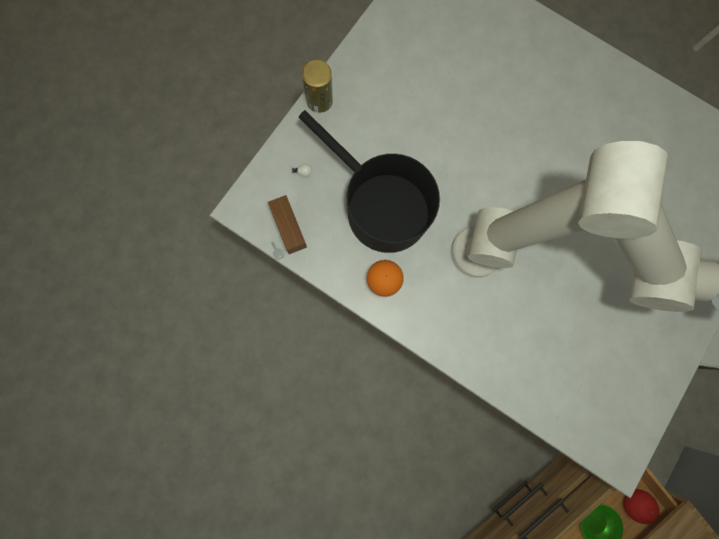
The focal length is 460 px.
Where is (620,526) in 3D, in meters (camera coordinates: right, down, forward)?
(0.687, 0.677, 1.206)

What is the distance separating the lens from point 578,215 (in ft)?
2.147

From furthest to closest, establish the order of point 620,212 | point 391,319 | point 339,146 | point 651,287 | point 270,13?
point 270,13 > point 391,319 > point 339,146 > point 651,287 > point 620,212

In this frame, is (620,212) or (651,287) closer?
(620,212)

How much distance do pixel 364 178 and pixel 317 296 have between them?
2.588 ft

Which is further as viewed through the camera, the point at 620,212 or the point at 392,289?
the point at 392,289

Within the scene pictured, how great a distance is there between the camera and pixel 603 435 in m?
1.021

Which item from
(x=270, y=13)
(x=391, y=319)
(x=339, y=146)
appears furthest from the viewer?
(x=270, y=13)

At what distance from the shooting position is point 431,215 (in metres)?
1.036

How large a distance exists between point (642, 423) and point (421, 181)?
738 mm

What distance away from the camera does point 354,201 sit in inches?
42.90

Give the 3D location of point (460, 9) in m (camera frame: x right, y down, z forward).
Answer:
(0.263, -0.676, 1.191)

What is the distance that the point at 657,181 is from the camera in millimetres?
573

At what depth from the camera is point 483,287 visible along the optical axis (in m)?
1.069

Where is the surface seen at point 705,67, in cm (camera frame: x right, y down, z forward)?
(151.1, -88.0, 200.0)

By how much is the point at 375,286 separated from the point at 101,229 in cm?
132.5

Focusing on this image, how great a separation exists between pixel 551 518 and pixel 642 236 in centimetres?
93.4

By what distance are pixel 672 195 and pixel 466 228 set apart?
53.2cm

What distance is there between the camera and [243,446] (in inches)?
65.82

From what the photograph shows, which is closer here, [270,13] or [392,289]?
[392,289]

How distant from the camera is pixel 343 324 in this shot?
175.9 cm

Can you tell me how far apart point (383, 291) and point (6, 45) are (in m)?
2.026

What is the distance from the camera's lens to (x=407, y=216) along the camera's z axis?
1088mm
